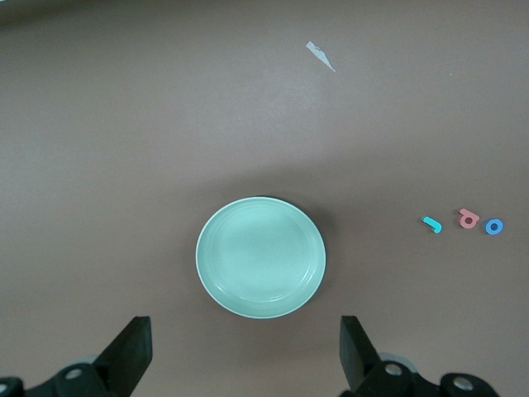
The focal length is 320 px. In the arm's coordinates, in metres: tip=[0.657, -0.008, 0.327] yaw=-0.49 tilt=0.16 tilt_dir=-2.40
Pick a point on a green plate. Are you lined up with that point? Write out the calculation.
Green plate: at (261, 248)
Spot straight below the gripper: (272, 190)
Gap right in the image ~ -0.017 m
Gap up in the image ~ -0.089 m
Image right, in the arm's axes = (cos(yaw), sin(yaw)) = (cos(-0.49), sin(-0.49)) = (0.882, -0.471)
Image up, in the arm's axes = (-sin(yaw), cos(yaw)) = (0.471, 0.882)
Move = gap right * image right + gap up * image up = -0.017 * (0.882, -0.471) + (-0.089) * (0.471, 0.882) = (-0.057, -0.070) m
New position = tip + move = (0.657, -0.008) + (-0.057, -0.070) = (0.600, -0.078) m
Distance to move = sqrt((-0.057)**2 + (-0.070)**2) = 0.090 m
Lined up (within 0.02 m)? 0.090 >= 0.02, so no
